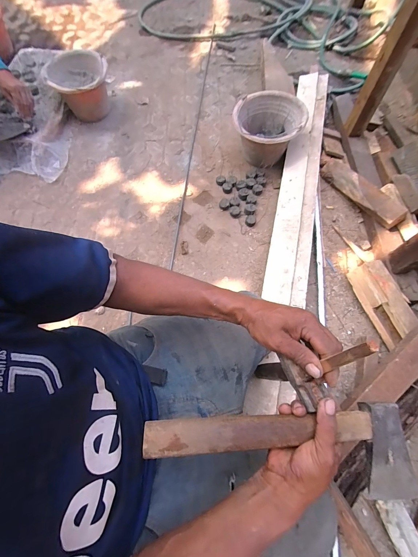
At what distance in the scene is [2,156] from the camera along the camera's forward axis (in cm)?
98.2

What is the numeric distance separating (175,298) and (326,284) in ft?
1.905

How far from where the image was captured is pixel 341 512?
1.701 ft

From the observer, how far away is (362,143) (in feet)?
3.104

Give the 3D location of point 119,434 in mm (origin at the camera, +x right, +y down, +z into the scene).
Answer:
(-102, 178, 292)

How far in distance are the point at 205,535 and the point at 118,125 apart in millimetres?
1267

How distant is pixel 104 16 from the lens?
1.547m

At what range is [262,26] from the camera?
4.269ft

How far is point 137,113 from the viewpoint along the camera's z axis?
3.595 ft

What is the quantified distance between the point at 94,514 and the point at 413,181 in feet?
3.490

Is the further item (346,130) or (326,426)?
(346,130)

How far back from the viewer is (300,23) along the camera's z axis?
1299 mm

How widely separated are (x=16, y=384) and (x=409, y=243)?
839mm

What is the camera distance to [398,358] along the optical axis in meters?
0.567

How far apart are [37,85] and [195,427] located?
4.716ft

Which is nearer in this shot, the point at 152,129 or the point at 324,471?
the point at 324,471

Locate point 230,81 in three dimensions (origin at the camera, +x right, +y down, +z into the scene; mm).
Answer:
(98, -910, 1177)

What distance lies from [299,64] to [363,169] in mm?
731

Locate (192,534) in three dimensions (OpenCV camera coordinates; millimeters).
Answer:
(-19, 293, 292)

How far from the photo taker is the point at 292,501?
0.289 meters

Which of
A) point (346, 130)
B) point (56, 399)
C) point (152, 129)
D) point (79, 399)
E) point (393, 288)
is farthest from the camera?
point (152, 129)

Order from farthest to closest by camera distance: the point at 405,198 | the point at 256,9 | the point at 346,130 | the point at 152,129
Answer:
1. the point at 256,9
2. the point at 152,129
3. the point at 346,130
4. the point at 405,198

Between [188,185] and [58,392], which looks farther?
[188,185]
